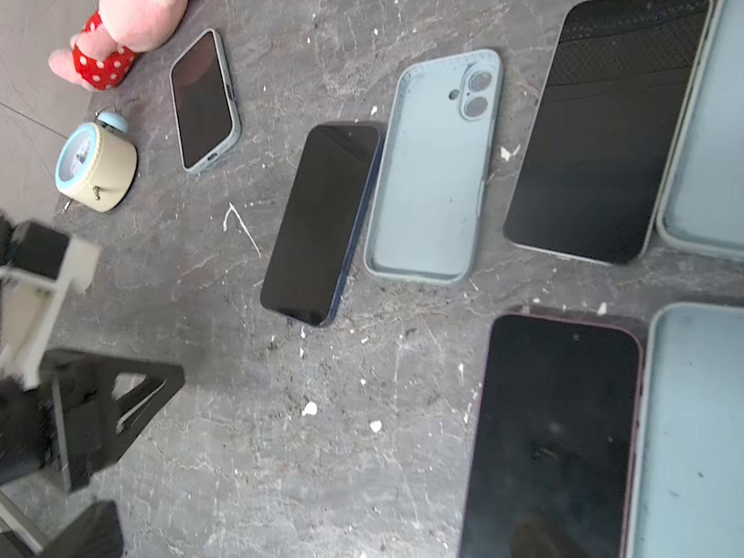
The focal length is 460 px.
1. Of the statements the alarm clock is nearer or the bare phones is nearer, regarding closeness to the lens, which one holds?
the bare phones is nearer
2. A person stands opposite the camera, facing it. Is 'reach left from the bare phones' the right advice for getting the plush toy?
no
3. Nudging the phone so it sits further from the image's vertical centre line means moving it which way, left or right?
left
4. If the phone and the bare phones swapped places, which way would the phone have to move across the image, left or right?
right
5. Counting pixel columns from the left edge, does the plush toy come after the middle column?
no
